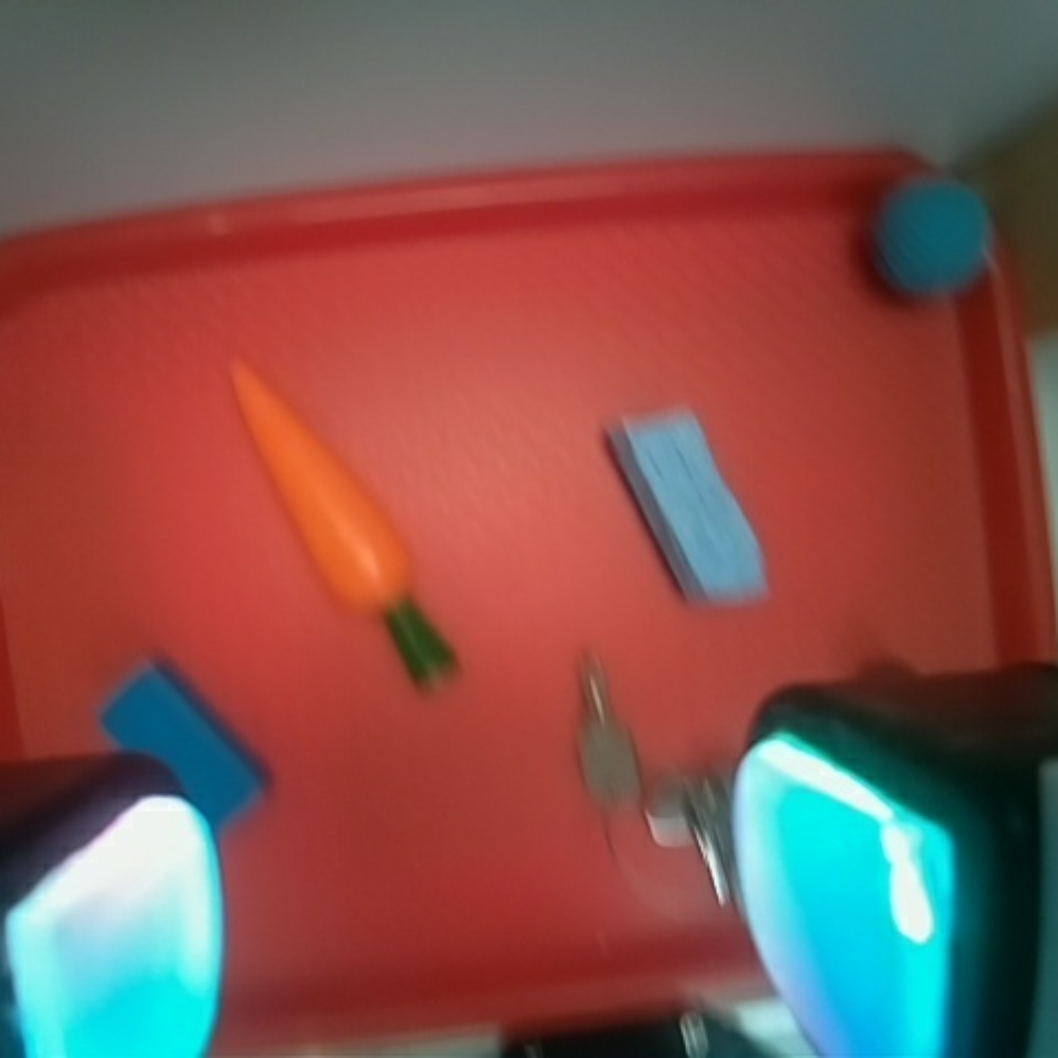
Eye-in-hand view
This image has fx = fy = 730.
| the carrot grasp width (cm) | 2.8 |
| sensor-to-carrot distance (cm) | 24.5 |
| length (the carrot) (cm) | 12.9 |
